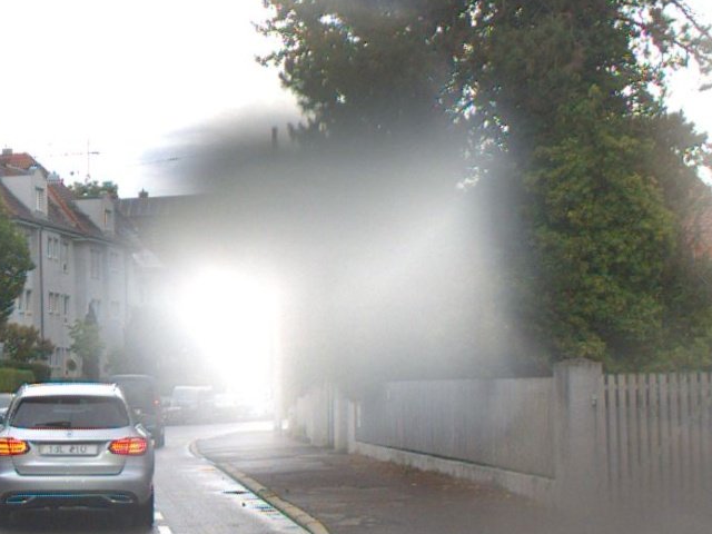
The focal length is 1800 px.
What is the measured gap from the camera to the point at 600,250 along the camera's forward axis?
879 inches

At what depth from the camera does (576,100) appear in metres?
22.6

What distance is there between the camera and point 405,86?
76.0ft

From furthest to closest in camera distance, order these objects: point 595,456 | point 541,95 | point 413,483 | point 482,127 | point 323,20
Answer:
point 323,20 → point 482,127 → point 413,483 → point 541,95 → point 595,456

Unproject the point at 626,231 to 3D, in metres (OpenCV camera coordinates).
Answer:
(3.26, -0.39, 22.53)

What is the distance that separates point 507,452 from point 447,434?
12.0 feet

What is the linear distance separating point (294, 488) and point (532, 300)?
484 centimetres

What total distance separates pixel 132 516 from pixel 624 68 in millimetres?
11709

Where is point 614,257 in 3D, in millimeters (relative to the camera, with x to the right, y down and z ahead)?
(3094, -95, 22353)

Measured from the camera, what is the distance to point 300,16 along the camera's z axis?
2823cm

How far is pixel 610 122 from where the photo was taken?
2611cm

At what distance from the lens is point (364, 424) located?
32.0 meters

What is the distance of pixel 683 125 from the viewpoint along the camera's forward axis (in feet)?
96.3

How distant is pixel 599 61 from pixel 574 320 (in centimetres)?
579

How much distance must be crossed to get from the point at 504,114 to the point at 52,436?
11.0 metres

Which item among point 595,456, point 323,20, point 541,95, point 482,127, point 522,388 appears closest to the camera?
point 595,456

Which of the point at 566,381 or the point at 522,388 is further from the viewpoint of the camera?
the point at 522,388

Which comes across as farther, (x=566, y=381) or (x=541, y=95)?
(x=541, y=95)

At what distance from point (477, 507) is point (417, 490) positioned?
10.1 ft

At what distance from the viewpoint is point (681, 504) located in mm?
18112

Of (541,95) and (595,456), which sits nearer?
(595,456)

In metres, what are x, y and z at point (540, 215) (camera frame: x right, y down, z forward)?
(2.24, -0.60, 22.66)

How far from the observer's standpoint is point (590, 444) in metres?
18.1
